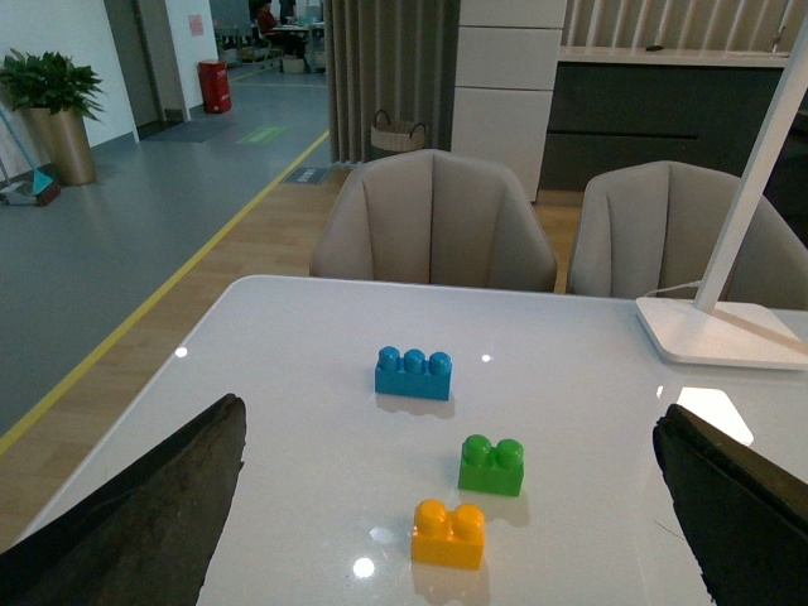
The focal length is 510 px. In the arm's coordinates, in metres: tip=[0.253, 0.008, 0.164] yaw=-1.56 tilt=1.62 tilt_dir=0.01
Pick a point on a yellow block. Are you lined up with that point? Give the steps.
Yellow block: at (448, 532)
Where the gripper would land if lowered straight down: below the image
Error right in the image ≈ 0.037 m
Error up in the image ≈ 0.215 m
Image right, in the arm's axes = (cos(yaw), sin(yaw)) = (cos(-1.56), sin(-1.56)) = (0.011, -1.000)
Image up, in the arm's axes = (-sin(yaw), cos(yaw)) = (1.000, 0.011)
Move = error right × image right + error up × image up = 0.037 × (0.011, -1.000) + 0.215 × (1.000, 0.011) = (0.215, -0.035) m
Goal = tip + move = (0.253, 0.008) + (0.215, -0.035) = (0.468, -0.027) m
Distance to move = √(0.215² + (-0.035)²) = 0.218 m
Lined up (within 0.02 m)? 0.218 ≥ 0.02, so no
